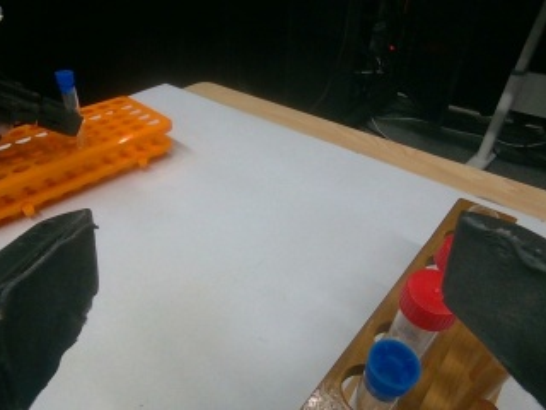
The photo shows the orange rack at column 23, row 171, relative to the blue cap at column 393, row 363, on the left.
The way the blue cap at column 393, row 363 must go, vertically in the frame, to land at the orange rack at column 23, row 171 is up.
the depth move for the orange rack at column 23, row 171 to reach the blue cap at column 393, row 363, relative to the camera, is closer
